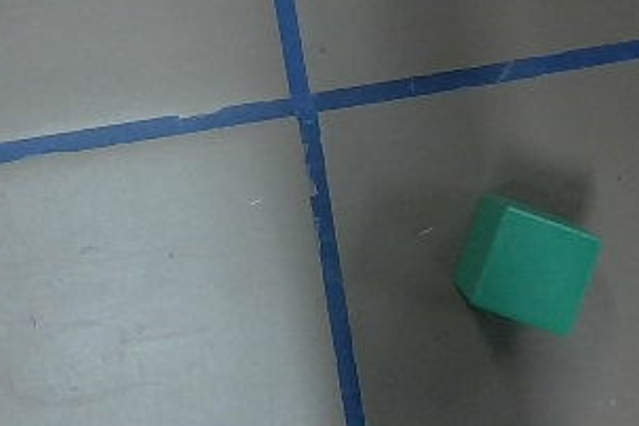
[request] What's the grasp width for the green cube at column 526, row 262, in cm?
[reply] 6.3 cm
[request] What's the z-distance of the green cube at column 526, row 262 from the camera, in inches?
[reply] Looks like 17.6 in.
